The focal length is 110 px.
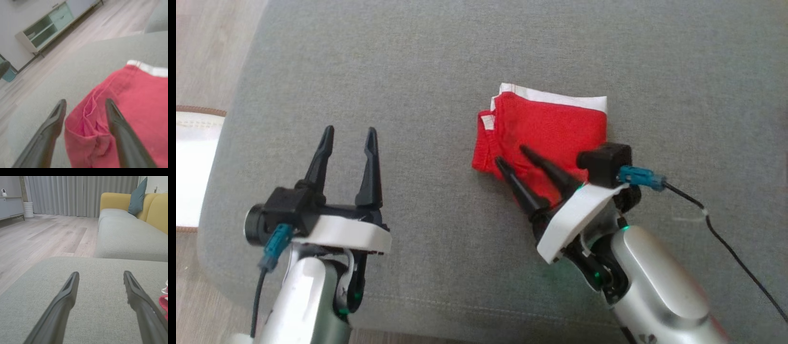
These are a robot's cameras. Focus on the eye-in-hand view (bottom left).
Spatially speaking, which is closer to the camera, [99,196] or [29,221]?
[29,221]

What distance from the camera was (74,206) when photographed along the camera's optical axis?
11.699 feet

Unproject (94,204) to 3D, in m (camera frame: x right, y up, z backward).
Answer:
(0.325, 1.658, -3.471)

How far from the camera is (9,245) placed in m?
1.523

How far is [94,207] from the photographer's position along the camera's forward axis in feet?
11.531

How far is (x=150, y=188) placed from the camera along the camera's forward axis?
2.096m

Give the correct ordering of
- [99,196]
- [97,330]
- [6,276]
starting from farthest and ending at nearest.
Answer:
1. [99,196]
2. [6,276]
3. [97,330]

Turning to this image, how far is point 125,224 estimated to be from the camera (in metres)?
0.990

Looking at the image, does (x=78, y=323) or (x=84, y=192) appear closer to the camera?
(x=78, y=323)

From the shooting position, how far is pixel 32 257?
4.064ft

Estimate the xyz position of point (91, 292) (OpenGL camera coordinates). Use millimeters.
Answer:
(18, -77, -267)

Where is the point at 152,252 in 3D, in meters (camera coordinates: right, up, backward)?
(0.359, 0.040, -0.559)

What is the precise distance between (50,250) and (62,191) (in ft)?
9.118

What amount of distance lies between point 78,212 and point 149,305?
387.2cm

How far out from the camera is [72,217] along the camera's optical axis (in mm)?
3555

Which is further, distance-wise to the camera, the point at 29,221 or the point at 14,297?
the point at 29,221

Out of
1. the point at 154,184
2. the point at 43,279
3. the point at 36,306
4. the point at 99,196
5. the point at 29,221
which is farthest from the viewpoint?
the point at 99,196

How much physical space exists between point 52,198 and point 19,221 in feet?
4.276

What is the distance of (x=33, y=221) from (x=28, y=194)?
1153 millimetres

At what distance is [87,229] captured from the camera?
2.302 meters

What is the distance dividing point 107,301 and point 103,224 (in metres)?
1.020

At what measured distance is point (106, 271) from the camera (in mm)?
344

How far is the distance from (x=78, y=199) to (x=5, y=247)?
2.673 metres
